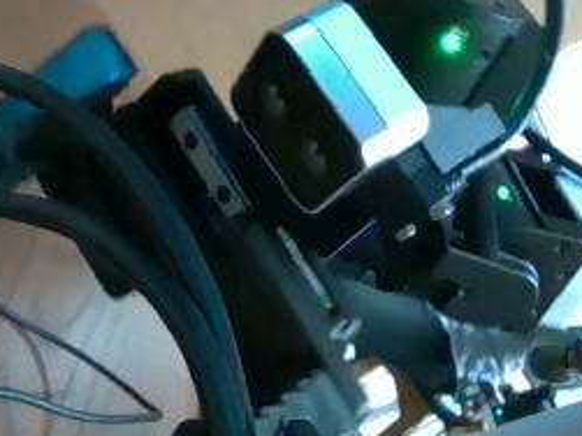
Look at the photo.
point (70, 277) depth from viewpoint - 564 mm
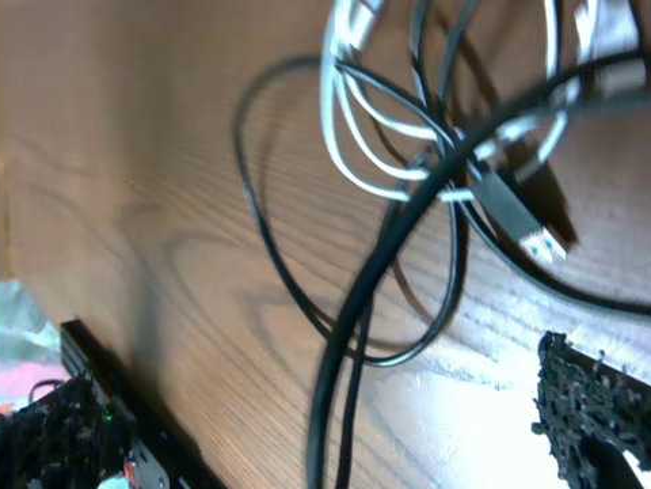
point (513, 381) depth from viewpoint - 179 mm
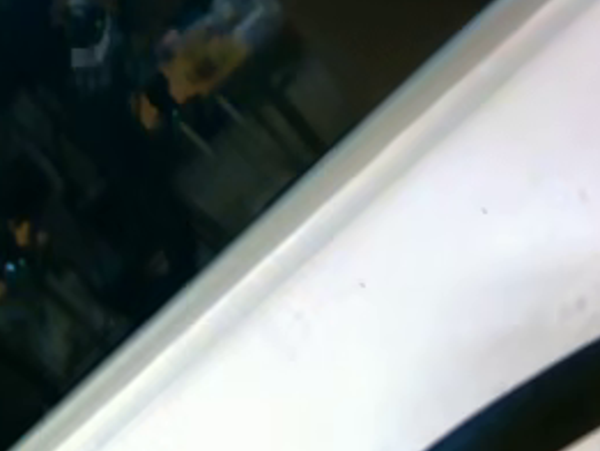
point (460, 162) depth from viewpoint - 593 mm
